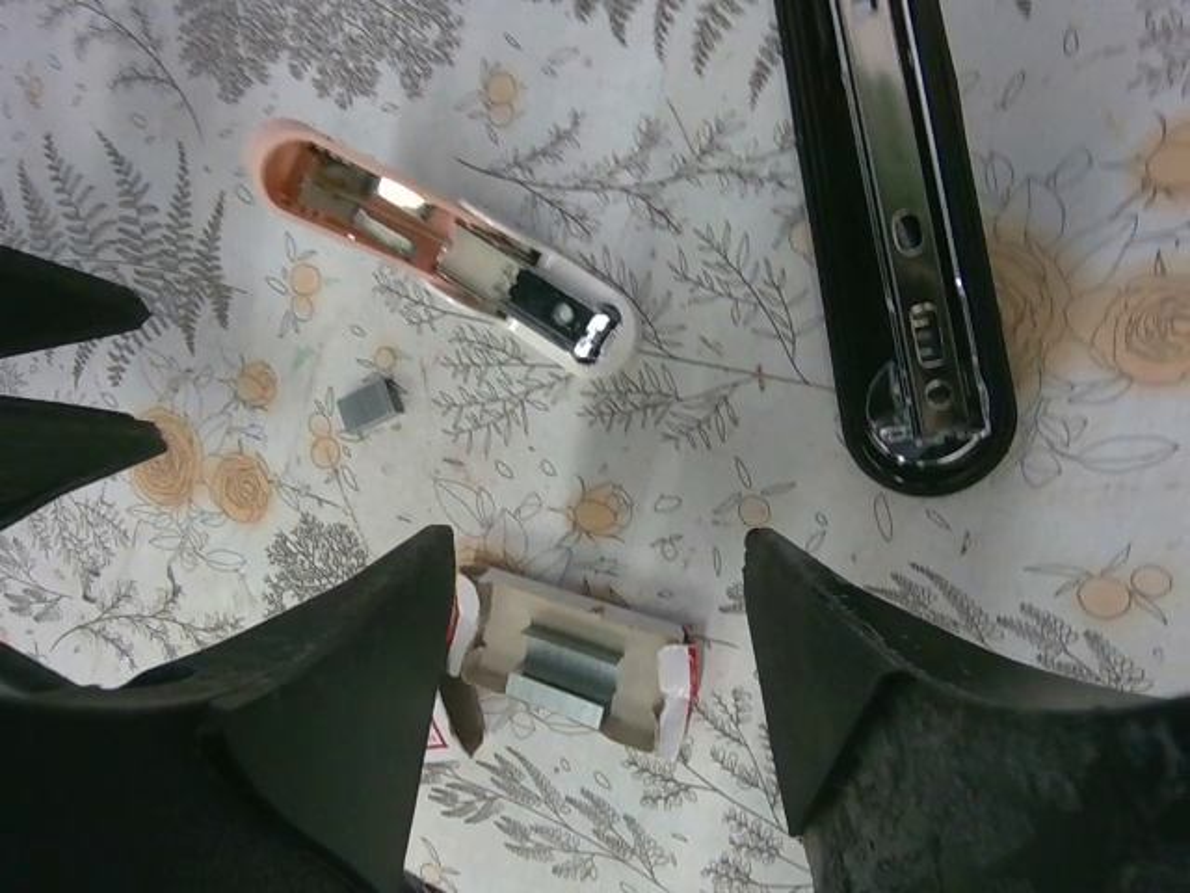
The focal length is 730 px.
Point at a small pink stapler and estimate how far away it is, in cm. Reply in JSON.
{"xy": [473, 259], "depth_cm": 21.0}
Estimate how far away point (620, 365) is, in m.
0.21
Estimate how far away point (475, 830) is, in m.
0.25
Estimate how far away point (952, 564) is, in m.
0.19
